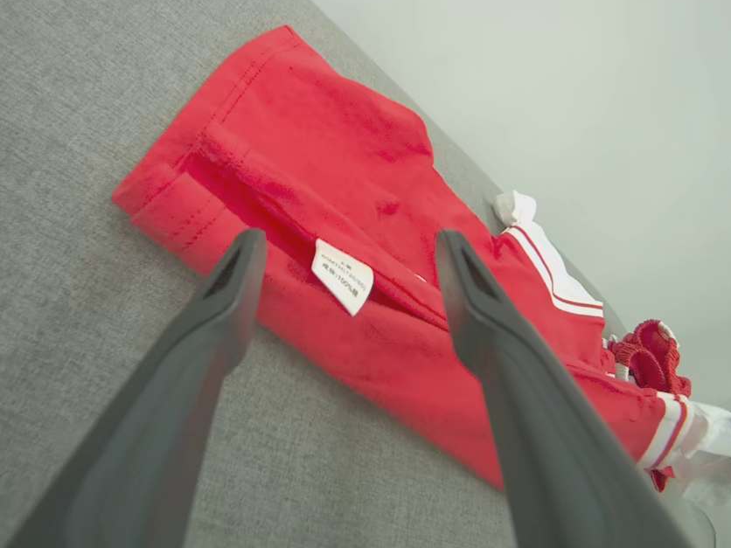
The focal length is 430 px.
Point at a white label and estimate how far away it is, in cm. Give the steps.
Position in the image: (341, 271)
Edge pixels: (312, 263), (367, 295)
Size in pixels = √((367 - 312)² + (295 - 263)²) = 64 px
Actual size ≈ 2.6 cm
Depth = focal length × actual size / size in pixels = 430 × 2.6 / 64 = 17.5 cm
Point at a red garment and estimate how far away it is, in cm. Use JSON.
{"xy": [290, 156], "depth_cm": 21.6}
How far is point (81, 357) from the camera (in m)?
0.126
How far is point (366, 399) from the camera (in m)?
0.191
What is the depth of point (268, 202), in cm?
17.5
